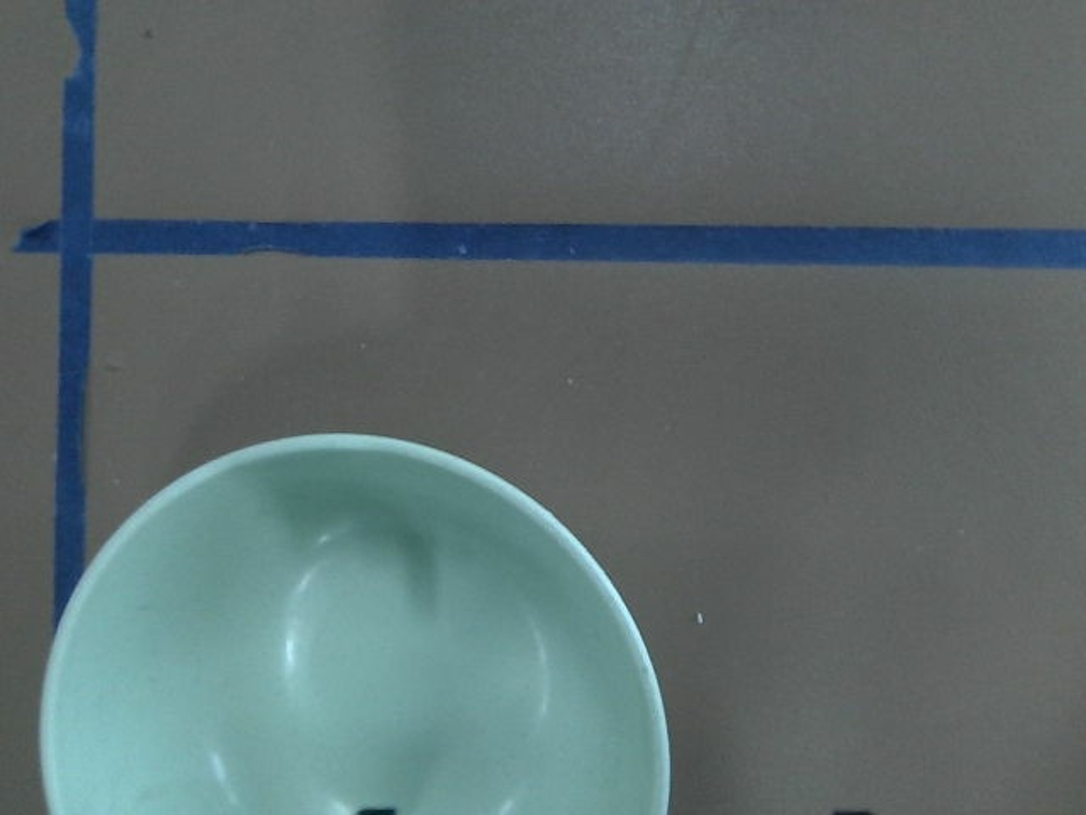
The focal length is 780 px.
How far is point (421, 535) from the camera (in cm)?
21.0
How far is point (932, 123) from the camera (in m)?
0.204
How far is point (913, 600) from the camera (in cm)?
20.8
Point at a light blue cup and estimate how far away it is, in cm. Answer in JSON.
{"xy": [336, 623], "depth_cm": 21.6}
